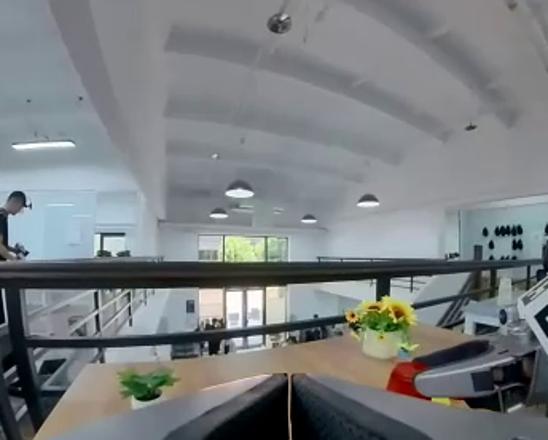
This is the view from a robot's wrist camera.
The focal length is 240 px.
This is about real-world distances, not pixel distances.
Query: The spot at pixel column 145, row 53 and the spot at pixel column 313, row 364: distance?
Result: 295 cm.
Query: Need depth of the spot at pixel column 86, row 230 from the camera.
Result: 418 cm.
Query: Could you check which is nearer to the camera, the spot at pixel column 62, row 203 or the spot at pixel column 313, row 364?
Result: The spot at pixel column 313, row 364.
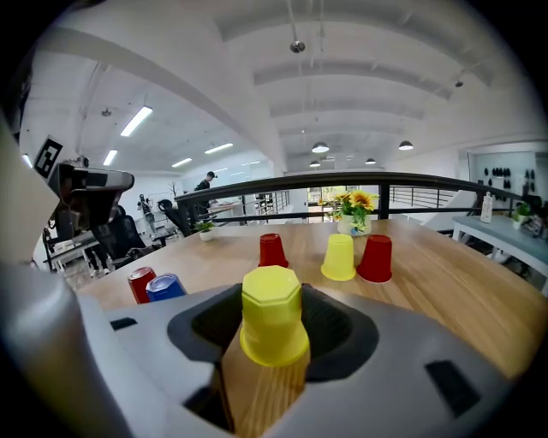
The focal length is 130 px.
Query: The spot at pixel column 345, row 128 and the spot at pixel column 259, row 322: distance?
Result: 604 cm.
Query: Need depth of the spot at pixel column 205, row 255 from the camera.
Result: 40 cm.
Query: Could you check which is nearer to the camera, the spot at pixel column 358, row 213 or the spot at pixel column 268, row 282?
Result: The spot at pixel column 268, row 282.
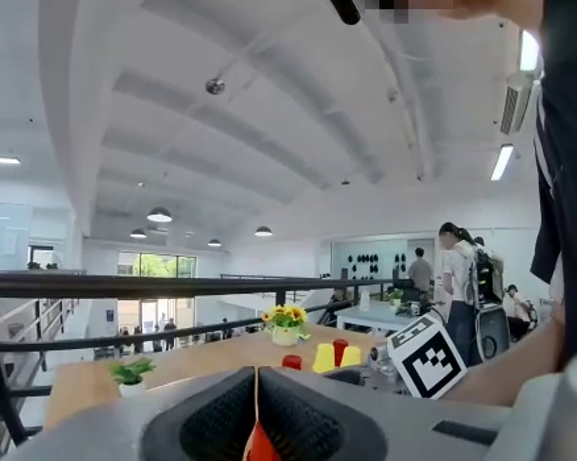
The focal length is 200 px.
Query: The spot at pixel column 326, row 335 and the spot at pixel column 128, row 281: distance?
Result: 90 cm.
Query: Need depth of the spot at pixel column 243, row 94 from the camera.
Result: 289 cm.
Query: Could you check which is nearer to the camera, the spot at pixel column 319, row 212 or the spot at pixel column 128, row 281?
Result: The spot at pixel column 128, row 281.
